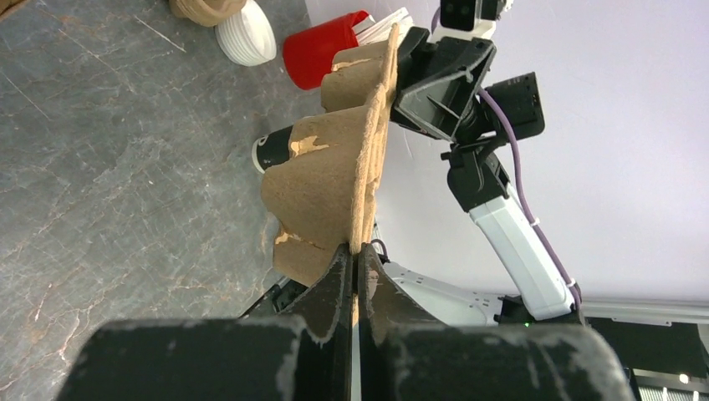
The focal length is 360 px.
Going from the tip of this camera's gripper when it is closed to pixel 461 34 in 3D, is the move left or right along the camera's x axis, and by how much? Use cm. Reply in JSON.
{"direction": "right", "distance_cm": 10.8}

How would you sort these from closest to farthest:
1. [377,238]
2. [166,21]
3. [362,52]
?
[362,52]
[166,21]
[377,238]

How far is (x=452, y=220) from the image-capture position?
857mm

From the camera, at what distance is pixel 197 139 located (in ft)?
1.602

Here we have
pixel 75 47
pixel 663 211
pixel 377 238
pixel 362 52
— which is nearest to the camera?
pixel 362 52

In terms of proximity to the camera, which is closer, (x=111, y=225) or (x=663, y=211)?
(x=111, y=225)

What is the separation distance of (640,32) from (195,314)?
31.69 inches

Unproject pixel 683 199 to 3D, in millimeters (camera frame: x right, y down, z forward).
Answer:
(597, -5, 661)

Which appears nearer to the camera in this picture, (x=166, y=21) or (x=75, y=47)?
(x=75, y=47)

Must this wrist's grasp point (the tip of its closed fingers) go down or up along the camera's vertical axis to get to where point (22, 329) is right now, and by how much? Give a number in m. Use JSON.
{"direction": "down", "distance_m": 0.094}

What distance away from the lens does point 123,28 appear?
16.18 inches

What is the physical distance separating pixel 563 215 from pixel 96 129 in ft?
2.641

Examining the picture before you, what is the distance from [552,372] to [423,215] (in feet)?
2.829

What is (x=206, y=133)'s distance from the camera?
1.642 feet

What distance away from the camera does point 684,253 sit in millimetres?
696

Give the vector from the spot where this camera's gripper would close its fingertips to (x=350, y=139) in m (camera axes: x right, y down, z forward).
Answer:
(-0.002, -0.046, 0.008)

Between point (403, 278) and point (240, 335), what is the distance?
55.8 cm

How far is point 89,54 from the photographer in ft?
1.242

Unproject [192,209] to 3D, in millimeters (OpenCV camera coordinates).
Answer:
(-220, 10, 473)

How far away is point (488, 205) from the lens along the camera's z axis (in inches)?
17.74

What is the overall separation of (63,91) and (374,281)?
1.363 feet

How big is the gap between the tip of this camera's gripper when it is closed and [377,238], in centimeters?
79.9

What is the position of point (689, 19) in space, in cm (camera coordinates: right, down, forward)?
(51.4, -28.5, 56.1)

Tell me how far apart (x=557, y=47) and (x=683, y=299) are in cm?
57.4

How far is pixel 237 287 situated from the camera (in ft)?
1.728

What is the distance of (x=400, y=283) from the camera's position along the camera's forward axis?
1.860 ft

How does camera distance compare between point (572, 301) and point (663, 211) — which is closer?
point (572, 301)
